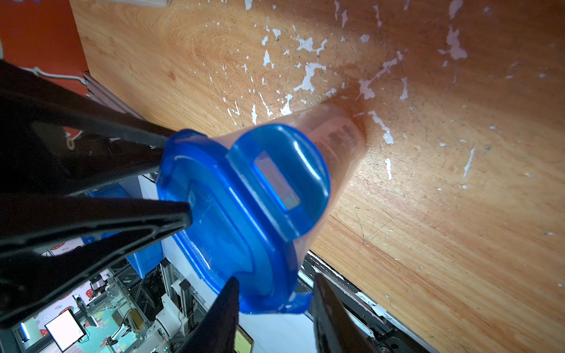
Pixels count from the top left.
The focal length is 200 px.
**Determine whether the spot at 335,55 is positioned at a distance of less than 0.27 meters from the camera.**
Yep

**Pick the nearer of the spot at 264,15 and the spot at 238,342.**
The spot at 264,15, by the look of it.

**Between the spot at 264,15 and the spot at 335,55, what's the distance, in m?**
About 0.080 meters.

